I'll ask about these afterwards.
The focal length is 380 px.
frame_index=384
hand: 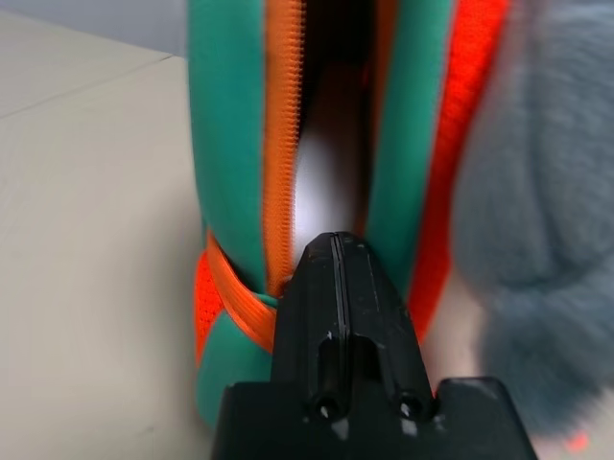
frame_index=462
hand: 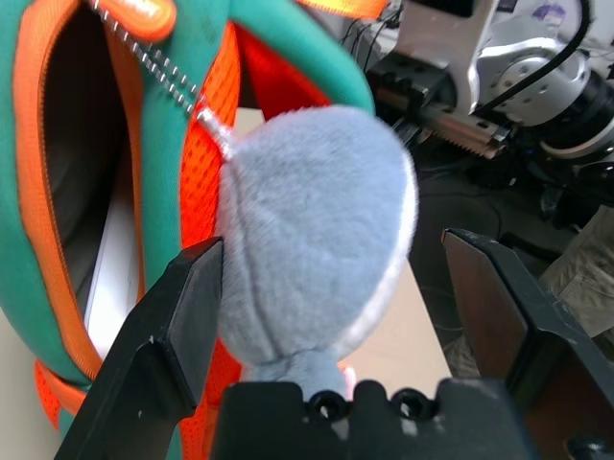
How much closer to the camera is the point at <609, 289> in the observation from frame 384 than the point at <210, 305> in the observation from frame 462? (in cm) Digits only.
3.3
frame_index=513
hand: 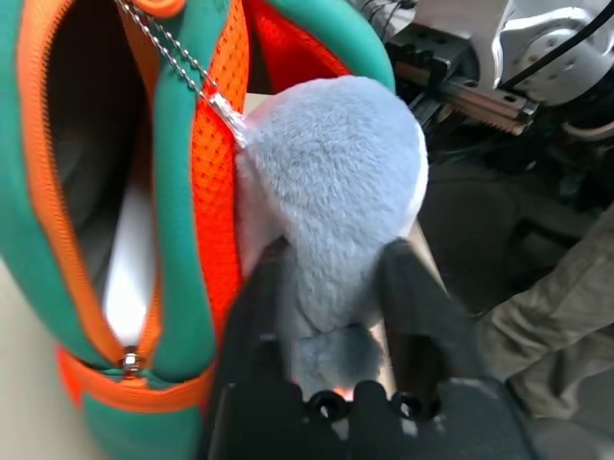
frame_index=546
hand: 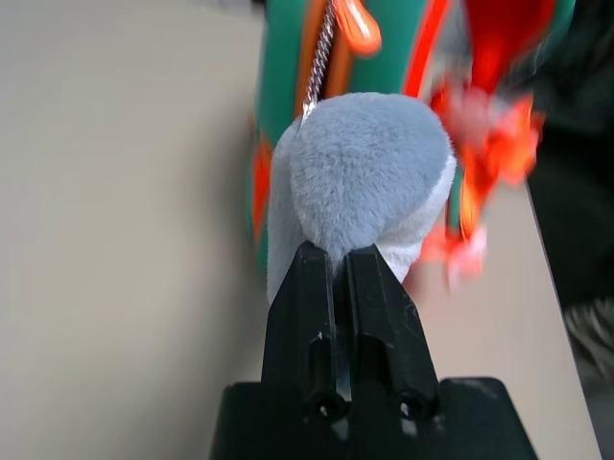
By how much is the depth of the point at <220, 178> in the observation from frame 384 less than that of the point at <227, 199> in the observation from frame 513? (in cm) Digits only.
2.1
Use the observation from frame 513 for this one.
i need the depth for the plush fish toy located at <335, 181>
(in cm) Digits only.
10.9
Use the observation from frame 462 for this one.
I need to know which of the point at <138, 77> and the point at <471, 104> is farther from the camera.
point at <471, 104>
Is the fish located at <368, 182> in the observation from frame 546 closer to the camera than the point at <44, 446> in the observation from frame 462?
yep
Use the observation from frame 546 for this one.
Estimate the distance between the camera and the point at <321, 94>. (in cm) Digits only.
18.3
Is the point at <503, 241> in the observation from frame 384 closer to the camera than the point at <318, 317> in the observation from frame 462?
yep
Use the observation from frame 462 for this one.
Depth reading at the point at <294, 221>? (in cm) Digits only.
12.3
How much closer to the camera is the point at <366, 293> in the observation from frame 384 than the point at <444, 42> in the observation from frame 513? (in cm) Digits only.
11.8
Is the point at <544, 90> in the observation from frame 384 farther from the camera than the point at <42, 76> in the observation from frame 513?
nope
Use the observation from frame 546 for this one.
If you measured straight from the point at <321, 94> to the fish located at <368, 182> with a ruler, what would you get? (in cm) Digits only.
8.5
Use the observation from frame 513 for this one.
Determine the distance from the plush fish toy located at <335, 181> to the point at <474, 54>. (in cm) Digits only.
16.2
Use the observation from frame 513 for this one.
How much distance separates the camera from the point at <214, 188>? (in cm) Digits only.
12.8
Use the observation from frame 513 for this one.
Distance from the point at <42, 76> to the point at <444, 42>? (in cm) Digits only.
19.4
